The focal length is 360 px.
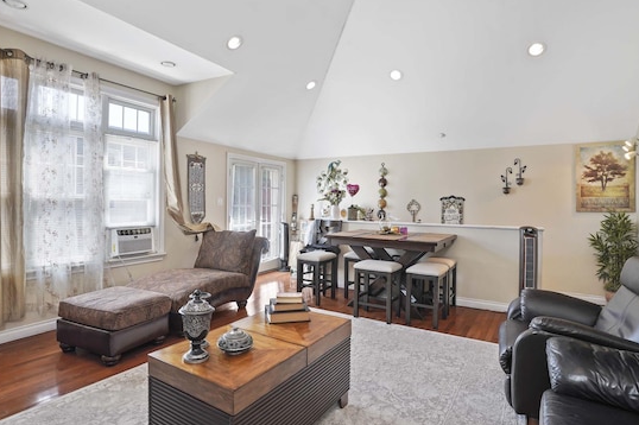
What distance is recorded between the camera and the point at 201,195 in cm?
501

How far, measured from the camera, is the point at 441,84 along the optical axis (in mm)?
4767

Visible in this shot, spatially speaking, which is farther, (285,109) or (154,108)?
(285,109)

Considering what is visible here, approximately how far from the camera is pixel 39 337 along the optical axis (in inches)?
130

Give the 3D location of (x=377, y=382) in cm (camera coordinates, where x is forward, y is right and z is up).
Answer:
(264, 40, -121)

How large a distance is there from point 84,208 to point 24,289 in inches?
34.9

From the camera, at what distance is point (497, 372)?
283 cm

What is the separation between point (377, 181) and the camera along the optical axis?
20.1 ft

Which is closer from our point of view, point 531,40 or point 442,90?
point 531,40

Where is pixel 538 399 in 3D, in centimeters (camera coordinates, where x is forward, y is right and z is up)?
(197, 114, -97)

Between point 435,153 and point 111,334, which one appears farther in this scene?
point 435,153

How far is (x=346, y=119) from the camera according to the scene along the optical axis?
18.9ft

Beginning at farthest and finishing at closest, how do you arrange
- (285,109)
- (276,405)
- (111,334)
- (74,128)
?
(285,109), (74,128), (111,334), (276,405)

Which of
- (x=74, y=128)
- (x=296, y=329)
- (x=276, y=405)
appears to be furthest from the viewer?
(x=74, y=128)

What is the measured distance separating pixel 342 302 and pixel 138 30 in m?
3.75

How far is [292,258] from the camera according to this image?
5.86 metres

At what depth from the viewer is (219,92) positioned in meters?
4.32

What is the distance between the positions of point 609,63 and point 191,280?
507 cm

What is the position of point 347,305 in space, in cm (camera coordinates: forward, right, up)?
(457, 34, -116)

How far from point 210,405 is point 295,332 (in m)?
0.66

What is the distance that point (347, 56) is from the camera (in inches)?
189

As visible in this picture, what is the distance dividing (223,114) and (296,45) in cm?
133

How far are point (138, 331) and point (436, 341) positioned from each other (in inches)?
104
